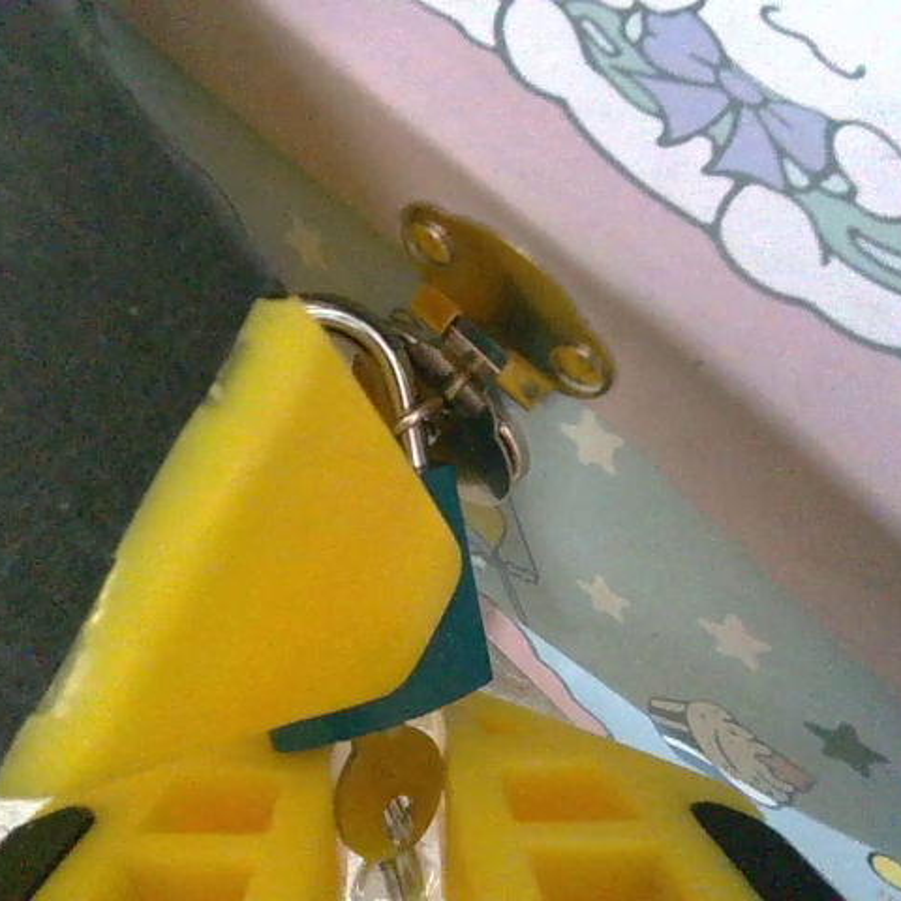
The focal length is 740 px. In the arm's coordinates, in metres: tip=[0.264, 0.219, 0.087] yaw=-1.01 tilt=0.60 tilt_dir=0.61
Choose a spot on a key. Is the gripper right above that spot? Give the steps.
Key: pixel (385, 785)
Going straight down, the gripper lands at: (391, 728)
Offset right in the image ≈ 0.000 m
Offset up in the image ≈ -0.004 m
Image right, in the arm's axes = (cos(yaw), sin(yaw)) = (cos(-1.01), sin(-1.01)) = (0.532, -0.847)
Image up, in the arm's axes = (-sin(yaw), cos(yaw)) = (0.847, 0.532)
Move = offset right × image right + offset up × image up = 0.000 × (0.532, -0.847) + (-0.004) × (0.847, 0.532) = (-0.003, -0.002) m
Goal = tip + move = (0.264, 0.219) + (-0.003, -0.002) = (0.261, 0.217) m
Length of the move = √((-0.003)² + (-0.002)²) = 0.004 m
Lined up (within 0.02 m)? 0.004 < 0.02, so yes
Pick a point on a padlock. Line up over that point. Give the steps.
Padlock: pixel (464, 648)
Going straight down, the gripper lands at: (391, 728)
Offset right in the image ≈ 0.009 m
Offset up in the image ≈ 0.011 m
Image right, in the arm's axes = (cos(yaw), sin(yaw)) = (cos(-1.01), sin(-1.01)) = (0.532, -0.847)
Image up, in the arm's axes = (-sin(yaw), cos(yaw)) = (0.847, 0.532)
Move = offset right × image right + offset up × image up = 0.009 × (0.532, -0.847) + 0.011 × (0.847, 0.532) = (0.014, -0.002) m
Goal = tip + move = (0.264, 0.219) + (0.014, -0.002) = (0.278, 0.217) m
Length of the move = √(0.014² + (-0.002)²) = 0.014 m
Lined up before the move (within 0.02 m)? 0.014 < 0.02, so yes
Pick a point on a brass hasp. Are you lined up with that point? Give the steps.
Brass hasp: pixel (513, 310)
Going straight down, the gripper lands at: (391, 728)
Offset right in the image ≈ 0.014 m
Offset up in the image ≈ 0.044 m
Image right, in the arm's axes = (cos(yaw), sin(yaw)) = (cos(-1.01), sin(-1.01)) = (0.532, -0.847)
Image up, in the arm's axes = (-sin(yaw), cos(yaw)) = (0.847, 0.532)
Move = offset right × image right + offset up × image up = 0.014 × (0.532, -0.847) + 0.044 × (0.847, 0.532) = (0.045, 0.012) m
Goal = tip + move = (0.264, 0.219) + (0.045, 0.012) = (0.309, 0.231) m
Length of the move = √(0.045² + 0.012²) = 0.047 m
Lined up (within 0.02 m)? 0.047 ≥ 0.02, so no
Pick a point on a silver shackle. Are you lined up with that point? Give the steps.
Silver shackle: pixel (359, 338)
Going straight down, the gripper lands at: (391, 728)
Offset right in the image ≈ -0.002 m
Offset up in the image ≈ 0.046 m
Image right, in the arm's axes = (cos(yaw), sin(yaw)) = (cos(-1.01), sin(-1.01)) = (0.532, -0.847)
Image up, in the arm's axes = (-sin(yaw), cos(yaw)) = (0.847, 0.532)
Move = offset right × image right + offset up × image up = -0.002 × (0.532, -0.847) + 0.046 × (0.847, 0.532) = (0.038, 0.026) m
Goal = tip + move = (0.264, 0.219) + (0.038, 0.026) = (0.302, 0.245) m
Length of the move = √(0.038² + 0.026²) = 0.046 m
Lined up (within 0.02 m)? 0.046 ≥ 0.02, so no
